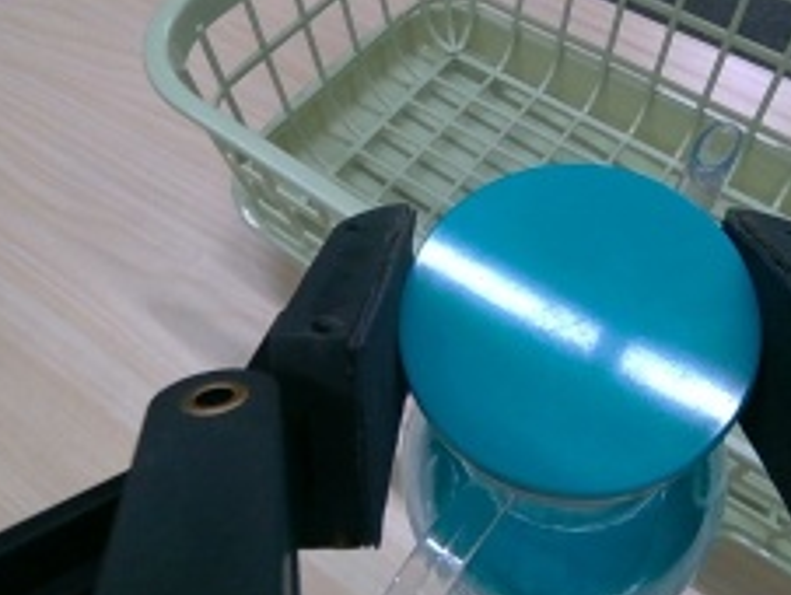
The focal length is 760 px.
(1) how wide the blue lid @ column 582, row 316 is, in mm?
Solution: I'd say 38 millimetres.
